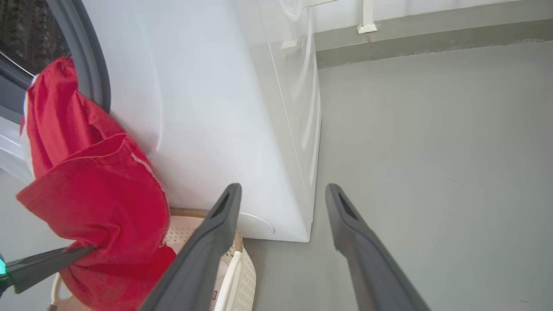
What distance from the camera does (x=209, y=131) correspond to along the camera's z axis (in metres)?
0.207

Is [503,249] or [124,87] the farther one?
[503,249]

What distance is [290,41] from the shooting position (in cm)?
26.1

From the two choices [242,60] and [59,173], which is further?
[59,173]

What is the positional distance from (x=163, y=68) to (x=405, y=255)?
0.420m

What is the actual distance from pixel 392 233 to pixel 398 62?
65.8cm

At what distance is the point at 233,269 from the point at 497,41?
107.0 cm

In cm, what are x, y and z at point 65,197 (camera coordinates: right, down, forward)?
(-22.5, 4.5, 21.7)

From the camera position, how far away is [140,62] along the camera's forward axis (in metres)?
0.182

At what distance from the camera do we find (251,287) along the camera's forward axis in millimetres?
322

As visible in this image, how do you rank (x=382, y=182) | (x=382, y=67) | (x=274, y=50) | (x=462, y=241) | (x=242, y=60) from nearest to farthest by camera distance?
(x=242, y=60)
(x=274, y=50)
(x=462, y=241)
(x=382, y=182)
(x=382, y=67)

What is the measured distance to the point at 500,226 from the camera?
33.0 centimetres

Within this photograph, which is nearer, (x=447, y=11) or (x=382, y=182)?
(x=382, y=182)

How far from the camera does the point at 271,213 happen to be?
310mm

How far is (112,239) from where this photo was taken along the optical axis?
250mm

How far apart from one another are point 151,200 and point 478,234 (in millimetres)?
500

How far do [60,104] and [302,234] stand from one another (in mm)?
362

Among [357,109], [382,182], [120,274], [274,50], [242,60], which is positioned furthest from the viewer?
[357,109]

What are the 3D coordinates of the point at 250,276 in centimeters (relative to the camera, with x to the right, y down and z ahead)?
(-3.8, 18.4, 32.0)

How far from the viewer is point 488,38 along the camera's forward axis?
688 mm

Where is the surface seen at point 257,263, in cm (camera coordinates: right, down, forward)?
(-3.4, 20.2, 39.5)

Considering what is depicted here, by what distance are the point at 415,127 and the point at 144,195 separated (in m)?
0.598

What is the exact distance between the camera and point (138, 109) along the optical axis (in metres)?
0.227
